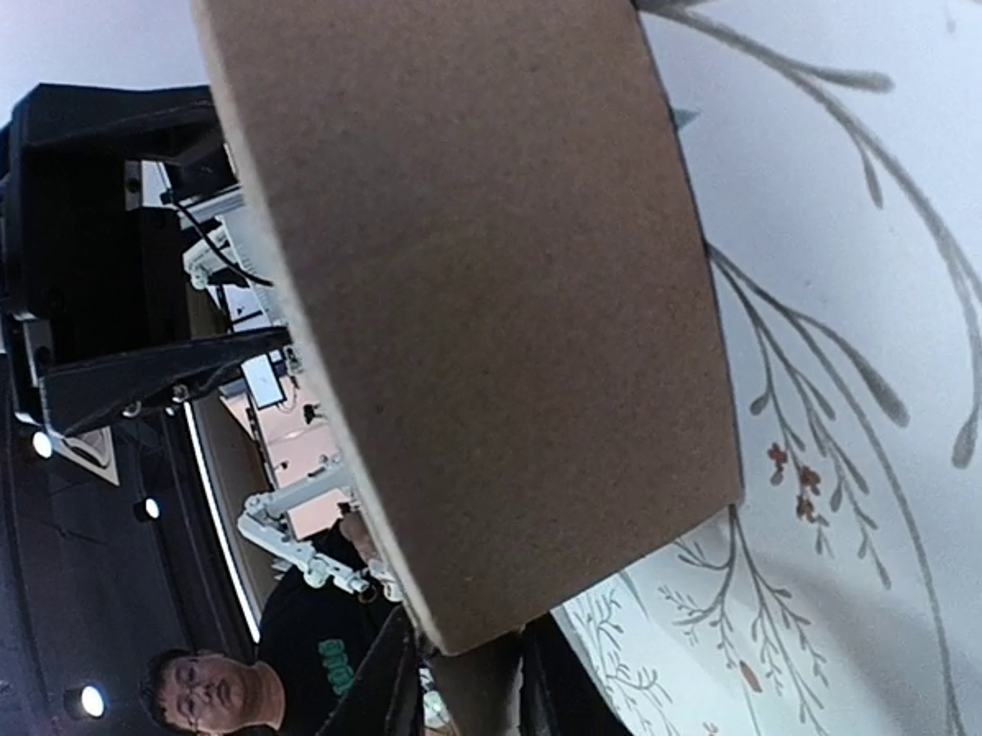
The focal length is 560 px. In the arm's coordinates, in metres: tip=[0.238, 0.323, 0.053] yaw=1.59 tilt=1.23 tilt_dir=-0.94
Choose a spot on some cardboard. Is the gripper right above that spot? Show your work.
Cardboard: at (447, 120)
Going straight down, the gripper lands at: (676, 520)
Gap right in the image ≈ -0.041 m
Gap up in the image ≈ 0.072 m
Image right, in the arm's axes = (cos(yaw), sin(yaw)) = (cos(1.59), sin(1.59)) = (-0.019, 1.000)
Image up, in the arm's axes = (-sin(yaw), cos(yaw)) = (-1.000, -0.019)
Move = gap right × image right + gap up × image up = -0.041 × (-0.019, 1.000) + 0.072 × (-1.000, -0.019) = (-0.071, -0.042) m
New position = tip + move = (0.238, 0.323) + (-0.071, -0.042) = (0.167, 0.281) m
Distance to move = √((-0.071)² + (-0.042)²) = 0.082 m
Lined up (within 0.02 m)? 0.082 ≥ 0.02, so no
